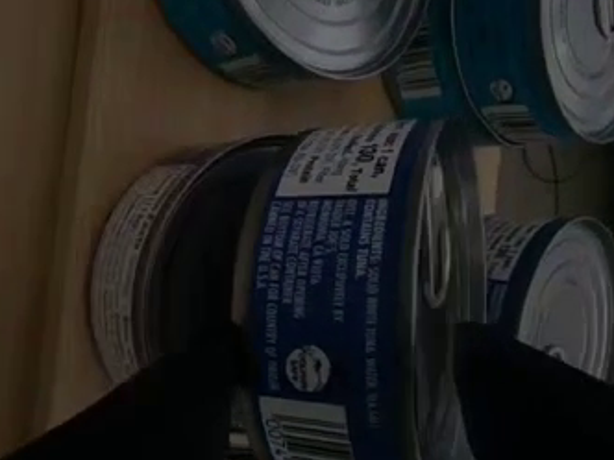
Q: At which pixel can you see a blue-labelled tin, and how far away, in inches?
A: (339, 279), 4.0 inches
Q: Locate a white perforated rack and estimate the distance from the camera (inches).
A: not visible
Q: The point at (246, 19) — depth? Give it in inches. Just the number.
A: 5.9
